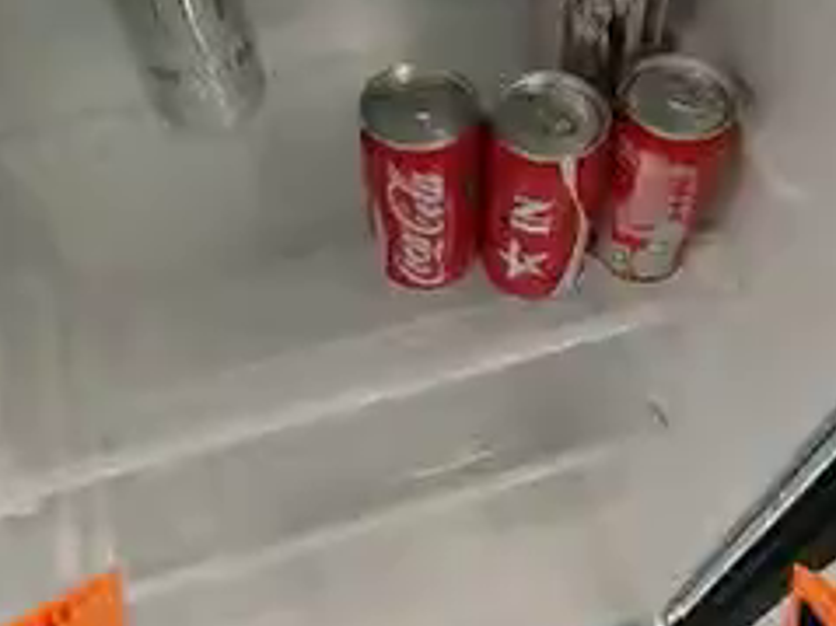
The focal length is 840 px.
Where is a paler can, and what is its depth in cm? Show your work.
Pixel: (550, 117)
Opposite edges: (539, 296), (553, 70)
Apparent span = sqrt((553 - 539)^2 + (296 - 70)^2) = 226 px
Real span: about 10.2 cm
Distance from the camera = focal length * real span / apparent span = 840 * 10.2 / 226 = 37.9 cm
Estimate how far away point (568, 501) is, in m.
0.773
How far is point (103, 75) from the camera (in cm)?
49.0
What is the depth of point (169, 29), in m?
0.443
